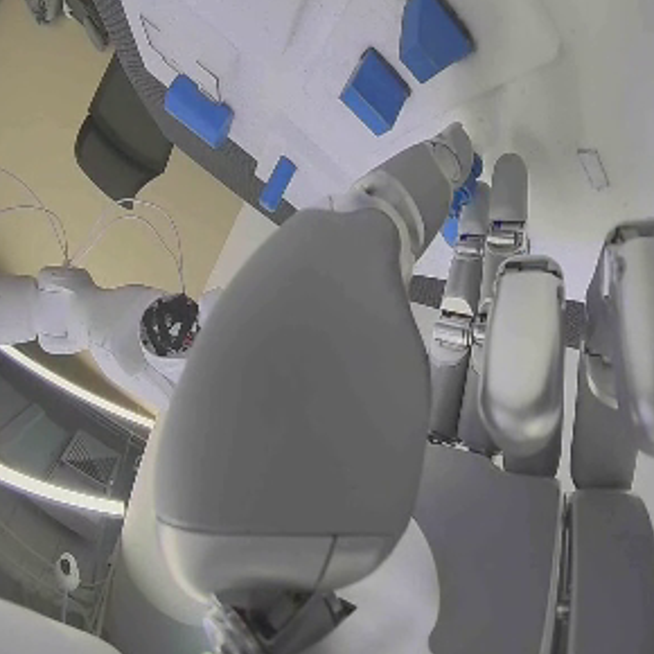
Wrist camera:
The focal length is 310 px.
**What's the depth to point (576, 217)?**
The depth is 4.2 in.

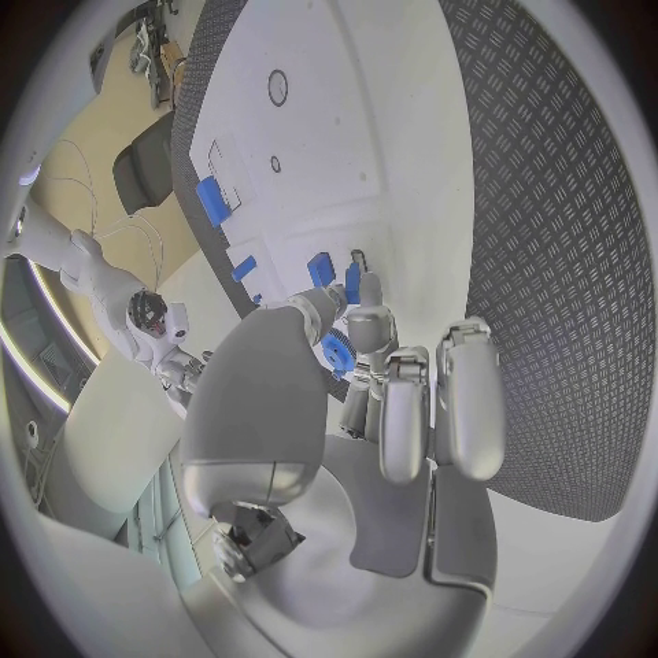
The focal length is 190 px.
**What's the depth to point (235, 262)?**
The depth is 12.6 in.

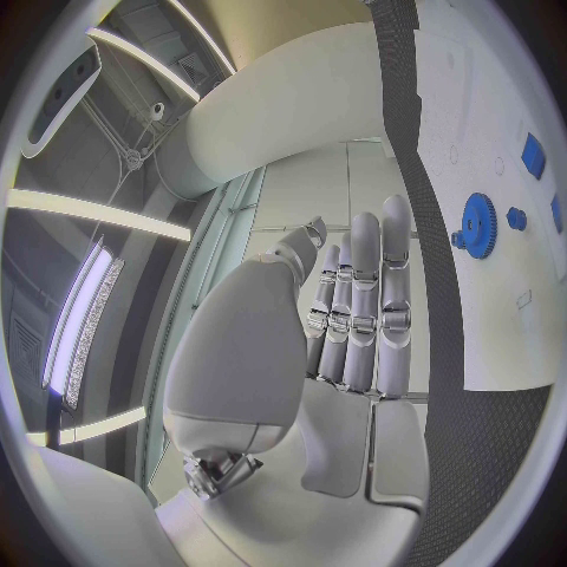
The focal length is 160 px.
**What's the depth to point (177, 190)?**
The depth is 58.0 in.

